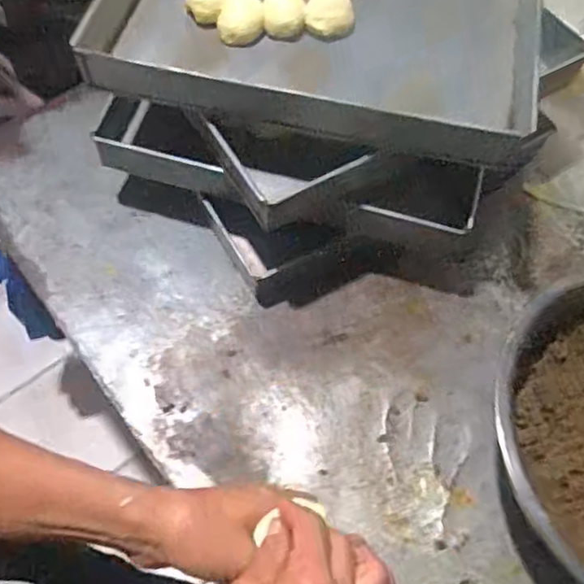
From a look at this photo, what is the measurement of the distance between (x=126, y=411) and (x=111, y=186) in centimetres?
29.3

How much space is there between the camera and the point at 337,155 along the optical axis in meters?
0.632

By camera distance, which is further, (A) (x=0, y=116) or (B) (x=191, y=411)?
(A) (x=0, y=116)

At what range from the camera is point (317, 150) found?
634 mm

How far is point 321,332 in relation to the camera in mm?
731

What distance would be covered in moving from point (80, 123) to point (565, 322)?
2.088ft

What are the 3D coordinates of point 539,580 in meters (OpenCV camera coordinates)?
(0.234, 0.273, 0.615)

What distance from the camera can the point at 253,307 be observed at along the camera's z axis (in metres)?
0.734

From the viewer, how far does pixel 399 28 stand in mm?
755

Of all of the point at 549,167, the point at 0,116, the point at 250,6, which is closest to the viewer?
the point at 250,6

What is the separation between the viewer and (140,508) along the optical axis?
405 millimetres

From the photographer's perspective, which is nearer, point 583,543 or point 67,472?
point 67,472

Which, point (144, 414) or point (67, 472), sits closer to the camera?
point (67, 472)

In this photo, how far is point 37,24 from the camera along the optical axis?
974mm

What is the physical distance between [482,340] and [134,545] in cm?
47.4

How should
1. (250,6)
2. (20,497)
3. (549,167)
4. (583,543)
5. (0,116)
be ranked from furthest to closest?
1. (0,116)
2. (549,167)
3. (250,6)
4. (583,543)
5. (20,497)

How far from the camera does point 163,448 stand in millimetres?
660

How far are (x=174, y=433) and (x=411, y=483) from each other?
0.254 meters

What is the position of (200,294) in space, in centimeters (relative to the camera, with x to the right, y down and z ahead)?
(-11.1, 0.2, 73.8)

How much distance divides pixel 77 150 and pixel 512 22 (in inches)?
21.78

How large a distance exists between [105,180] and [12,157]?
0.464ft

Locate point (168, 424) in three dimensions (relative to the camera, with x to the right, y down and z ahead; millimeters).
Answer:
(-134, 144, 667)

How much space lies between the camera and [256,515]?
43.3cm
